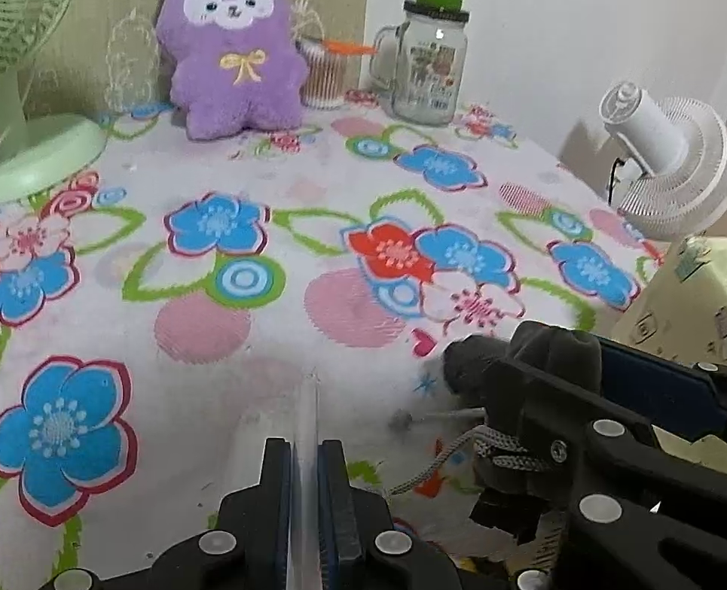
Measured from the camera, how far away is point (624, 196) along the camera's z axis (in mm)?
723

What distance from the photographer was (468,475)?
0.199m

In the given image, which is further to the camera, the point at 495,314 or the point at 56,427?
the point at 495,314

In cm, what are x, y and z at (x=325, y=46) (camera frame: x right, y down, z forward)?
(-3.2, -27.2, 45.4)

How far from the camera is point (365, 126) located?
480 mm

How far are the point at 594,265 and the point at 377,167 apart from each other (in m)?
0.205

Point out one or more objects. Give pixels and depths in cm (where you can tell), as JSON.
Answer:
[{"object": "clear plastic bag", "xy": [309, 409]}, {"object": "flowered table", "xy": [217, 274], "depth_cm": 27.6}]

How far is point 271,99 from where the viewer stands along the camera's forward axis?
1.377ft

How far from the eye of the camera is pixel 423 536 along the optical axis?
0.571 ft

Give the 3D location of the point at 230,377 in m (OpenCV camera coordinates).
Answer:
(-0.066, 0.041, 0.220)

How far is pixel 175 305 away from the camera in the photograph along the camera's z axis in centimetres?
25.1

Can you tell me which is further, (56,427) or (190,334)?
(190,334)

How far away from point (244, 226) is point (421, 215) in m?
0.134

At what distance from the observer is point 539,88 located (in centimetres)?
70.3

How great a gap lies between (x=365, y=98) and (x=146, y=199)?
13.14 inches

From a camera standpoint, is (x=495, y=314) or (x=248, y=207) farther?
(x=248, y=207)

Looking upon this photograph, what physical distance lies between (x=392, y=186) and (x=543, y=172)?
0.193m

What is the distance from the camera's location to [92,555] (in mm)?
141
